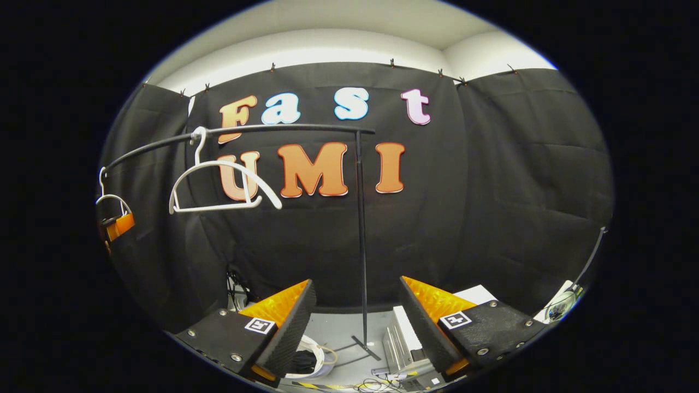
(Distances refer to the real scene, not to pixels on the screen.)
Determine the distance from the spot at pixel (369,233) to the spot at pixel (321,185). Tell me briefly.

Roughly 440 millimeters in a straight line.

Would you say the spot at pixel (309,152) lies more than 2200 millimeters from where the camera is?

No.

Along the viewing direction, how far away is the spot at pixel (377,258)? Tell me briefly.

The spot at pixel (377,258) sits about 1081 millimeters away.

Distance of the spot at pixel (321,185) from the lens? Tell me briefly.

The camera is 986 millimeters from the spot at pixel (321,185).

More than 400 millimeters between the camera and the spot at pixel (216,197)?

Yes.

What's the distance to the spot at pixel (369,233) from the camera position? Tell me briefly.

Roughly 1048 millimeters.

